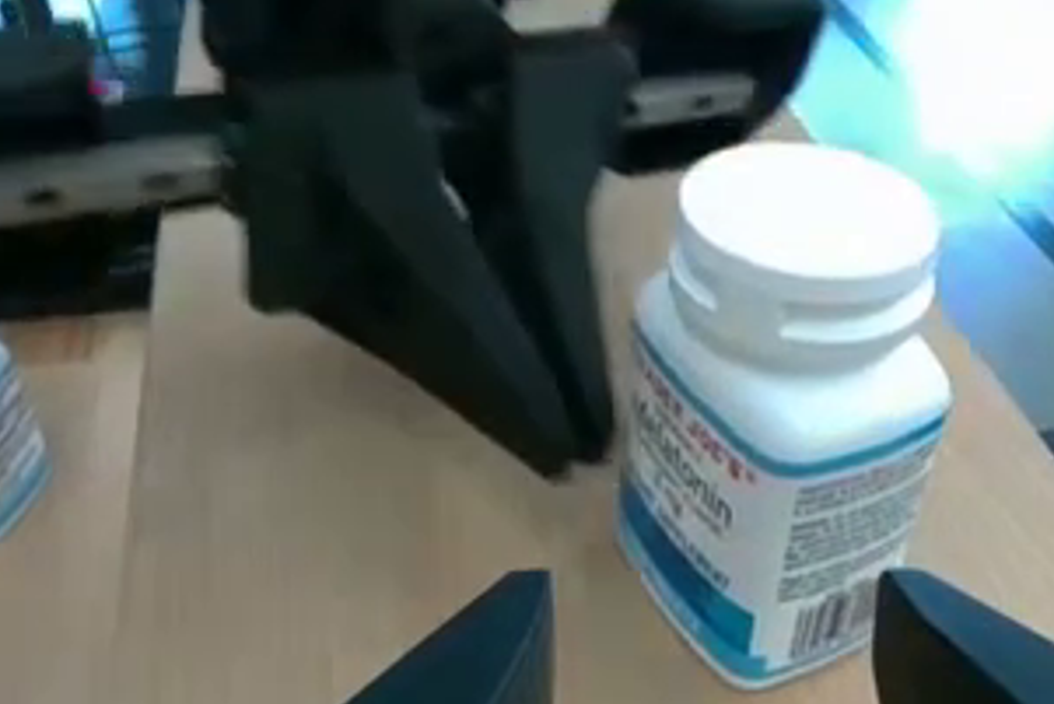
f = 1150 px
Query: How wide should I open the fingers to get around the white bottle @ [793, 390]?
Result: 1.9 inches wide.
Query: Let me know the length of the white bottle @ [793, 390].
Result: Best guess, 3.6 inches.
